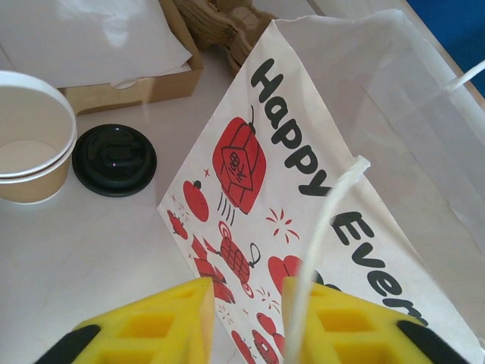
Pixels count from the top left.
[request] is the loose black lid at pixel column 114, row 159 nearer to camera compared to pixel column 257, row 27
Write 1 for yes and 0 for no.
[reply] 1
[request] For pixel column 73, row 73 and pixel column 50, row 342, whose distance to the camera is larger?
[reply] pixel column 73, row 73
[request] Pixel column 399, row 111 is how far from the camera?
[reply] about 8 in
[request] Camera distance of pixel column 460, row 289?
[reply] about 9 in
[request] Estimate the distance between the camera and pixel column 4, row 96.
[reply] about 9 in
[request] Distance of pixel column 401, row 99 from the lens?
[reply] about 8 in
